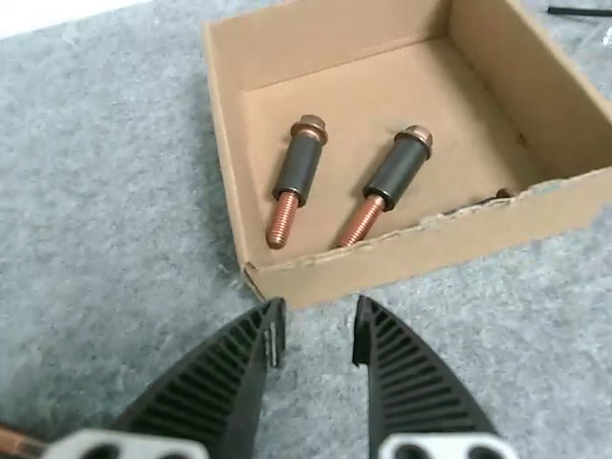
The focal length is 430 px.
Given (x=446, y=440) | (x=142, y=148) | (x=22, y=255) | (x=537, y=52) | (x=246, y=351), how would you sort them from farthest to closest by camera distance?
(x=142, y=148) > (x=22, y=255) > (x=537, y=52) > (x=246, y=351) > (x=446, y=440)

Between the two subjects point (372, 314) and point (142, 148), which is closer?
point (372, 314)

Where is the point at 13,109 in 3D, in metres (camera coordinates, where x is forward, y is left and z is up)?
(0.300, 0.212, 0.084)

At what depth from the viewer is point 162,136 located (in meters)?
0.264

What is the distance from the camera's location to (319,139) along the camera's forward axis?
0.228 meters

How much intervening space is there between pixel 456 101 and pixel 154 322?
0.651ft

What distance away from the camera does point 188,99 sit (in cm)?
28.0

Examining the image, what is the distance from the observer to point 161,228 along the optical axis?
228mm

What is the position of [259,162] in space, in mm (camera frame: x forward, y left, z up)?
(241, 32, 38)

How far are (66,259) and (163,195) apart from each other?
59 millimetres

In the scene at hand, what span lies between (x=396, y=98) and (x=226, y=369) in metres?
0.203

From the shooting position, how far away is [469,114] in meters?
0.240

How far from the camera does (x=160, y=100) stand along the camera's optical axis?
0.283 meters

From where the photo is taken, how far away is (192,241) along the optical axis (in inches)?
8.67

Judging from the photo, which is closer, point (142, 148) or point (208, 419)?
point (208, 419)

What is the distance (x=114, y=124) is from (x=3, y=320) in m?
0.131

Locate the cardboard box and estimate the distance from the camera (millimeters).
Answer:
(402,253), 169 millimeters

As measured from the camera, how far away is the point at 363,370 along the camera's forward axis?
0.580ft
